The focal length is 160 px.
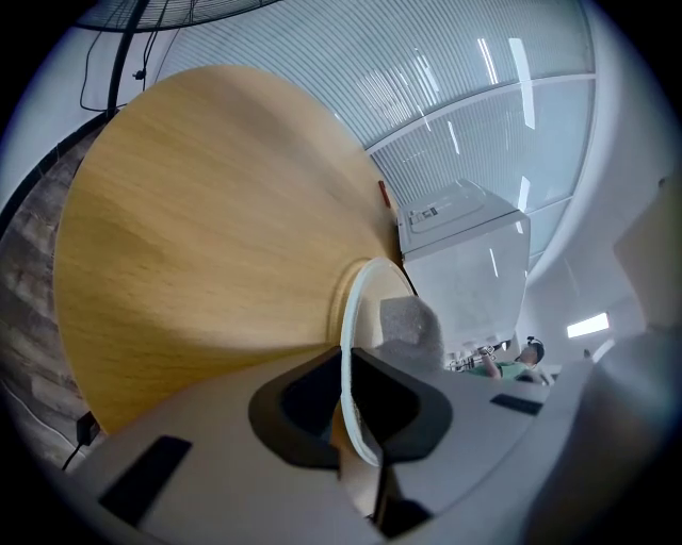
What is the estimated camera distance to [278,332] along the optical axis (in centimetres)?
8.6

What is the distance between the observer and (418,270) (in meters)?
0.289

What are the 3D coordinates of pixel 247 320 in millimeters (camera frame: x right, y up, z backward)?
(-48, -25, -74)

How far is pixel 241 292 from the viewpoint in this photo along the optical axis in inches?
2.99

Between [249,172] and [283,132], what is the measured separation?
0.352 feet

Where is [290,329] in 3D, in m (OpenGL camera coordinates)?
(-0.032, -0.035, -0.093)

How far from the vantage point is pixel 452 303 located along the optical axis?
320 millimetres

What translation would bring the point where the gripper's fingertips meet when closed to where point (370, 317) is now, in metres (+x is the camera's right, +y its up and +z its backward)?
(0.020, 0.007, -0.046)

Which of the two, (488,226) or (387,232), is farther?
(387,232)

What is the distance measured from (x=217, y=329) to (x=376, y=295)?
5.89 inches

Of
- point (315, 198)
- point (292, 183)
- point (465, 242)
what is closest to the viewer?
point (292, 183)

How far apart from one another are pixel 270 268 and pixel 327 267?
56mm

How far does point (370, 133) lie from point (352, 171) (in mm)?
524

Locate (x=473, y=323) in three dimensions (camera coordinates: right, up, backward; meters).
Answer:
(0.348, -0.136, -0.345)

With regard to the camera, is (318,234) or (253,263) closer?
(253,263)

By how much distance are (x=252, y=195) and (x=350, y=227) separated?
129 mm

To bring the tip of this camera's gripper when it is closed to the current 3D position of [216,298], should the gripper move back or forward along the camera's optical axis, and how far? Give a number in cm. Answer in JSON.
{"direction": "back", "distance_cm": 4.5}

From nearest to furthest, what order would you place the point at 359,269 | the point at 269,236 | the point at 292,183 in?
the point at 269,236 → the point at 292,183 → the point at 359,269

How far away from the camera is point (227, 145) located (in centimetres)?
8.7

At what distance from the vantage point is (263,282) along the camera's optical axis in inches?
3.48

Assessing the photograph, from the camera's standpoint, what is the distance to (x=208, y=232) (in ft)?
0.225

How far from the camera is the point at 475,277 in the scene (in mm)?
261

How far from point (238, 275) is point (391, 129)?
0.866m

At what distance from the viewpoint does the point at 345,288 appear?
154 millimetres

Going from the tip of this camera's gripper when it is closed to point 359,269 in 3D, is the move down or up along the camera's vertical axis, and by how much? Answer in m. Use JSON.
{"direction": "up", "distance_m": 0.056}

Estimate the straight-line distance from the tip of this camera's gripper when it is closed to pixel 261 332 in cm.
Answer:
6.4

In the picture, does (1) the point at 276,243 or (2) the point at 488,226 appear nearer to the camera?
(1) the point at 276,243
